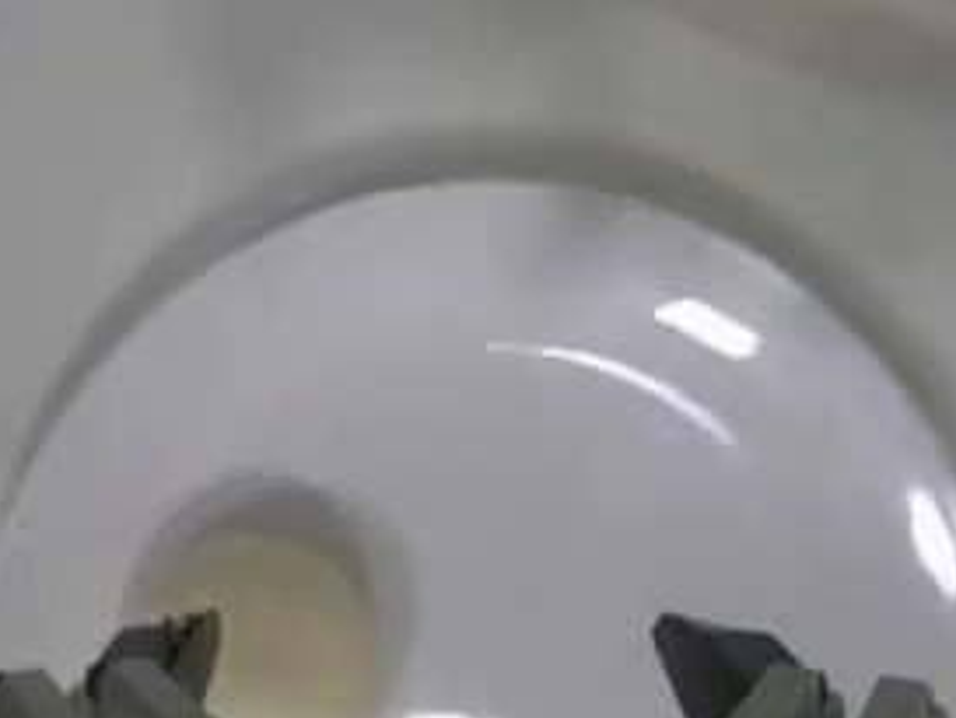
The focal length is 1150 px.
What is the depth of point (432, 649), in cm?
36.2
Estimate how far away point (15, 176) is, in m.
0.37
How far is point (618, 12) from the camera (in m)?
0.38
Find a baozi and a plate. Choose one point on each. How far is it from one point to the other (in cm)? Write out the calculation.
Baozi: pixel (260, 618), depth ≈ 35.8 cm
Plate: pixel (660, 422), depth ≈ 36.9 cm
Difference in the image plane ≈ 14.1 cm
Depth difference = 36.9 - 35.8 = 1.1 cm
Straight-line distance = sqrt(difference in the image plane^2 + depth difference^2) = sqrt(14.1^2 + 1.1^2) = 14.1 cm
